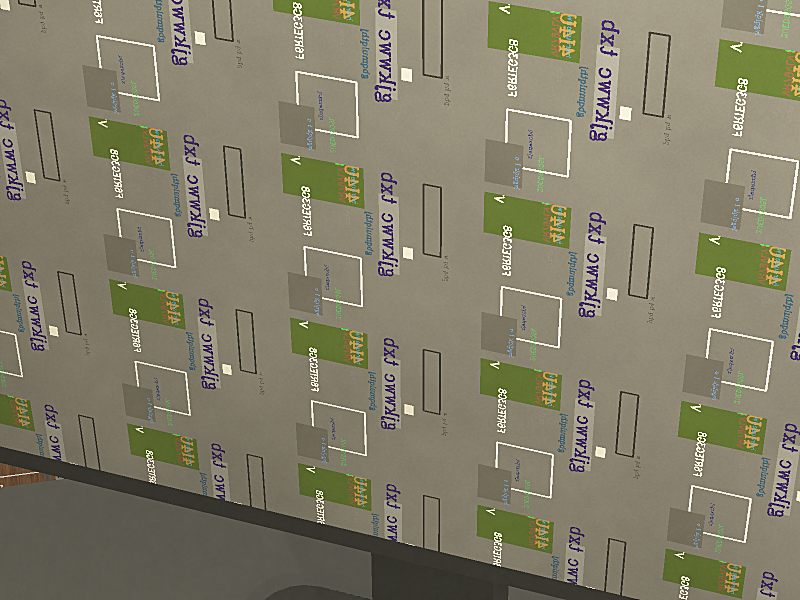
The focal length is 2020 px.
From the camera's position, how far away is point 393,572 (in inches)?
34.29

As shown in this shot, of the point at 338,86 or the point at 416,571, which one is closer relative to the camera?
the point at 338,86

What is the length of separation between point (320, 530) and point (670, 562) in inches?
6.00

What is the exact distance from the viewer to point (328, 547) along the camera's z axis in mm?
1049

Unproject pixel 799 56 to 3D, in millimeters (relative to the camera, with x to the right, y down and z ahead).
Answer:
(127, -78, 643)

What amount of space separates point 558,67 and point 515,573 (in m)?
0.247

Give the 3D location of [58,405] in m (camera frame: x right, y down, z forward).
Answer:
(-0.146, 0.045, 0.862)

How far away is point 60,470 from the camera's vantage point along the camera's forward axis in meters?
0.888

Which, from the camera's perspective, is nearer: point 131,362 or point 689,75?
point 689,75

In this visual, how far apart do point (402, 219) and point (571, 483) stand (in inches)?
5.20

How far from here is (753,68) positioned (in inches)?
25.63

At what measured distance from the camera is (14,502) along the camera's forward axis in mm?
1077

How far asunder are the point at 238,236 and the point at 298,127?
0.202 feet

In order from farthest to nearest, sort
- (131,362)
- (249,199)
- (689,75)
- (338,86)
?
(131,362), (249,199), (338,86), (689,75)

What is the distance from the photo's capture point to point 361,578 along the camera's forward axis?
1.032m

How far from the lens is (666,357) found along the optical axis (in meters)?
0.736

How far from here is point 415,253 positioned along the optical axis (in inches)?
29.33

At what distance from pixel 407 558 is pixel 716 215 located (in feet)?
0.769

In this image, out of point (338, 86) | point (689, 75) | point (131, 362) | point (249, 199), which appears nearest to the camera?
point (689, 75)

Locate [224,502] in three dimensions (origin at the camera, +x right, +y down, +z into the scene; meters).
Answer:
(-0.075, 0.087, 0.865)

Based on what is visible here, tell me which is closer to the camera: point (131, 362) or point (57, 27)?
point (57, 27)

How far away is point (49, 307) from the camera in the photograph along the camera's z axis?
827mm

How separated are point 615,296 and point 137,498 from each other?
428mm
